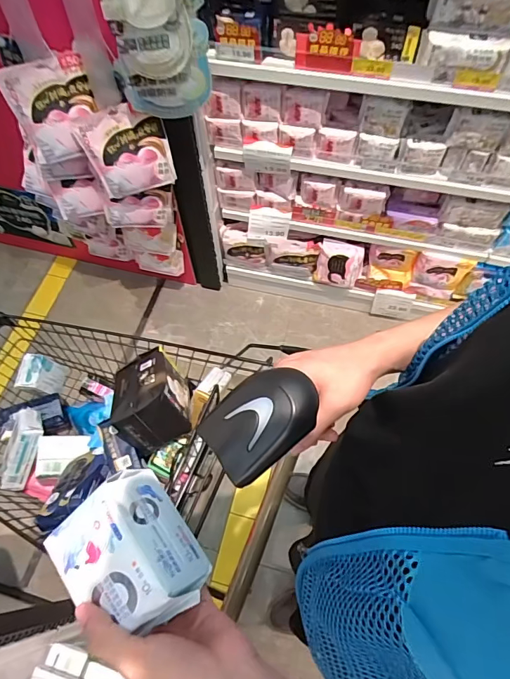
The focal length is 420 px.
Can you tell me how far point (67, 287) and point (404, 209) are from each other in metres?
1.608

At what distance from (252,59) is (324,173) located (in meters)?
0.391

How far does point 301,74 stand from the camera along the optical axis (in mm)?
1073

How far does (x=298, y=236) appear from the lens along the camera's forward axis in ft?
5.273

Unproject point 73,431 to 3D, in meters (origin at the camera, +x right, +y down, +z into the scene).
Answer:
(-0.490, 0.247, 1.123)

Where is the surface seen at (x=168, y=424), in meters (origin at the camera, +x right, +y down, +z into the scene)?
(-0.141, 0.138, 0.681)

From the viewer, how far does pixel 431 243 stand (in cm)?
146.1

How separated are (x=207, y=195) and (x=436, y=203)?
801mm

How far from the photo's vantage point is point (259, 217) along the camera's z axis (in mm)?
1559

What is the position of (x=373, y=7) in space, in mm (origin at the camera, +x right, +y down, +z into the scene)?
(319, -898, 1124)

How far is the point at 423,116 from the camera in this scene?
1238 millimetres

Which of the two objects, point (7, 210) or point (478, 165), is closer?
point (478, 165)

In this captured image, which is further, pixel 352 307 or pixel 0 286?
pixel 0 286

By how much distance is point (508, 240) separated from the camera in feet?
4.573

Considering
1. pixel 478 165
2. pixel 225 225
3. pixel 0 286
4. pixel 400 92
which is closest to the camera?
pixel 400 92

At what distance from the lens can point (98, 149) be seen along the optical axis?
1.166m

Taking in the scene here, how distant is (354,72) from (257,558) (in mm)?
1093

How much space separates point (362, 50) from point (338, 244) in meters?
0.661

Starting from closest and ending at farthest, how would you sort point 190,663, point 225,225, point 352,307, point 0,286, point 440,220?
1. point 190,663
2. point 440,220
3. point 225,225
4. point 352,307
5. point 0,286

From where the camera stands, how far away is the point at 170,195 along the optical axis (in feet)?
4.648

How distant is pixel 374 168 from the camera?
4.147 ft

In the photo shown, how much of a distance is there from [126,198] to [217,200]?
38.4 centimetres

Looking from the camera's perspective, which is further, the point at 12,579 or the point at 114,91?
the point at 12,579
